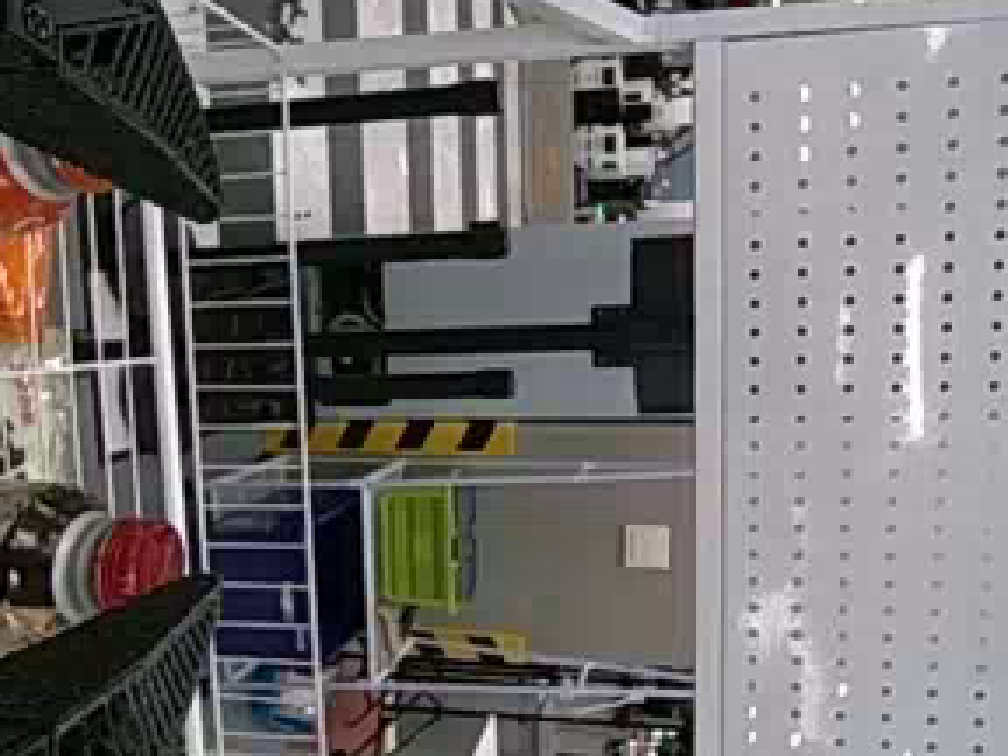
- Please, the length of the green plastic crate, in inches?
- 11.6 inches
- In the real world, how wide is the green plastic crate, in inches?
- 8.0 inches
